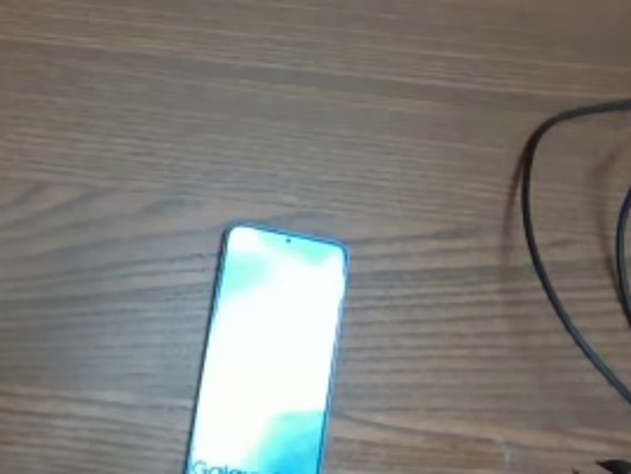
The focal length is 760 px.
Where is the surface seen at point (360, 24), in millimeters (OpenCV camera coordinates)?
(26, -139, 519)

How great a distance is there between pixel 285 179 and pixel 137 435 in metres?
0.18

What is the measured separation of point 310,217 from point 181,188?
81 mm

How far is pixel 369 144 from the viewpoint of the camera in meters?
0.50

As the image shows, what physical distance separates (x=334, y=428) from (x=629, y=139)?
282mm

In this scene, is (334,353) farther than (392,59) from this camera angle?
No

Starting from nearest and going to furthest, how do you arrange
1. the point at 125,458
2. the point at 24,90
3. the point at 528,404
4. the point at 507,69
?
the point at 125,458 < the point at 24,90 < the point at 528,404 < the point at 507,69

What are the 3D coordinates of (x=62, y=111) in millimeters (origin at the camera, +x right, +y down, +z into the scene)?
(-154, -77, 448)

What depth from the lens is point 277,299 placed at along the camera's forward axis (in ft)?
1.49

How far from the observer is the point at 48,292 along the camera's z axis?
0.42 meters

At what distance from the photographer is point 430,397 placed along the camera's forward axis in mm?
477

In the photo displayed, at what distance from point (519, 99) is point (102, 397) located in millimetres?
334

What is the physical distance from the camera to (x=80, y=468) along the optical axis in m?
0.41

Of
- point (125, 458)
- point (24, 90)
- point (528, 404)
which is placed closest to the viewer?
point (125, 458)

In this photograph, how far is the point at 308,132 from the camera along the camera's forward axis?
1.613 ft

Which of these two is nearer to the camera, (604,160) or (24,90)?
(24,90)

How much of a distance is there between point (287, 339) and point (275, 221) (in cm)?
7.3

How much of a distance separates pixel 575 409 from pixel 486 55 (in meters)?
0.23

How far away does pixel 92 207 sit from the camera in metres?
0.44

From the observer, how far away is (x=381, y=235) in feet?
1.61

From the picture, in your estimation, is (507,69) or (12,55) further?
(507,69)

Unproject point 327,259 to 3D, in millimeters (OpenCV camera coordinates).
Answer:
(5, 14, 467)

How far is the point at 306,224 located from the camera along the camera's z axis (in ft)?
1.57
